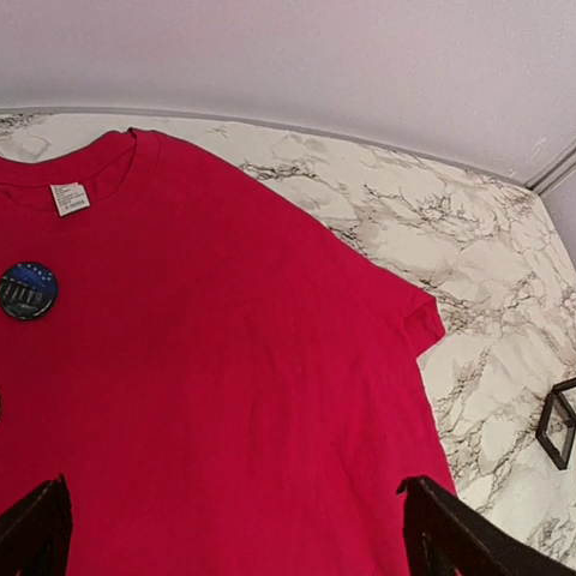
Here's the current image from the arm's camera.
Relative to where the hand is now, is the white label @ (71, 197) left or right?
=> left
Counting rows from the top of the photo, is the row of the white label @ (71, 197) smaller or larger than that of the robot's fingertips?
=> smaller
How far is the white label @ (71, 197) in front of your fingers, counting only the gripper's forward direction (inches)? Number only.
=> 9.4
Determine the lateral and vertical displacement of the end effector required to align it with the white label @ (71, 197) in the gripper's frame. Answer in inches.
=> left 5.0, up 1.4
